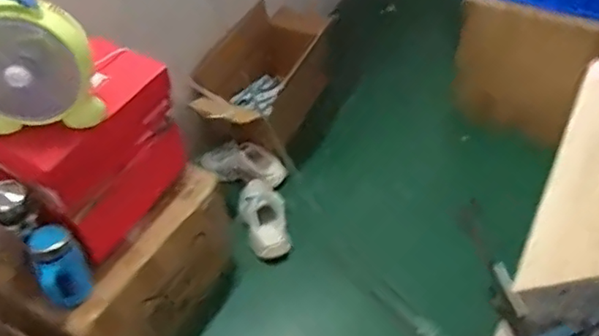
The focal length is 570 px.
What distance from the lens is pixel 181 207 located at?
120.7cm

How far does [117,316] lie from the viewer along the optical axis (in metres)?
1.062

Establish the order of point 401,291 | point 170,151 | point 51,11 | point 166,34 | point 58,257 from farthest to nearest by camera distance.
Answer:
point 166,34 > point 401,291 > point 170,151 > point 58,257 > point 51,11

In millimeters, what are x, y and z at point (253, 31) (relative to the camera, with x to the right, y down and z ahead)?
(-133, -392, 1620)

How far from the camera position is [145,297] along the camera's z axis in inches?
44.38

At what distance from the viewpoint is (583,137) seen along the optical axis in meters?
0.704

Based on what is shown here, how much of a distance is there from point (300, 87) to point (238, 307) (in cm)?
68.8

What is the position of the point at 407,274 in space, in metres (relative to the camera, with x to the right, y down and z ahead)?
(0.255, 0.251, 1.376)

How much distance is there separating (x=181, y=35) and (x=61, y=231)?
0.720 metres

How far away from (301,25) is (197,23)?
0.472 meters

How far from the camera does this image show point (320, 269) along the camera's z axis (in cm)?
140.9

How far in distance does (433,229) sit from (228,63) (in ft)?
2.424

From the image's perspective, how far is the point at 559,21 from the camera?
141.1 centimetres

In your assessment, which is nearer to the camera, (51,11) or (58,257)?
(51,11)

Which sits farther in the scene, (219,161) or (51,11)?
(219,161)

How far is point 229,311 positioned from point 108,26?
749mm

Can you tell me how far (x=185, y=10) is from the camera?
4.868ft

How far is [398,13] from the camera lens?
201.1 cm

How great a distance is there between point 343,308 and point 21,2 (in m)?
0.939

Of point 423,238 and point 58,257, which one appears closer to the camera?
point 58,257

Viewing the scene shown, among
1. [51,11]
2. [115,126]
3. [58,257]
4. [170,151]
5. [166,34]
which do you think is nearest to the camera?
[51,11]

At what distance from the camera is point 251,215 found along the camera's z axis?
145.6cm

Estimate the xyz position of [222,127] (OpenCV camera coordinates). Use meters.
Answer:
(-0.205, -0.108, 1.506)
